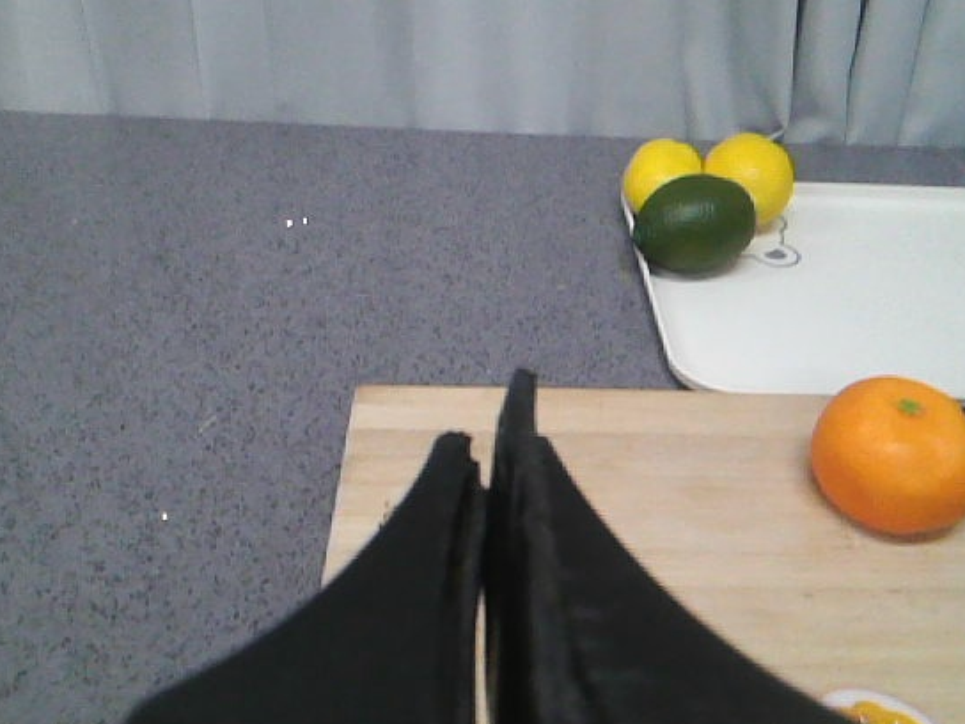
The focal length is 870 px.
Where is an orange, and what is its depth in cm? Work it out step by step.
Location: (900, 458)
Endpoints: (867, 525), (935, 388)
Size in the image = sqrt((935 - 867)**2 + (525 - 388)**2) = 153 px
Physical size ~ 7.0 cm
Depth = focal length * physical size / size in the image = 870 * 7.0 / 153 = 39.8 cm
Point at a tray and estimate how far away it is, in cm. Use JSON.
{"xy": [928, 284], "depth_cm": 60.8}
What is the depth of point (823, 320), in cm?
56.5
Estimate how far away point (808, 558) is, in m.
0.391
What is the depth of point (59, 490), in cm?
42.1
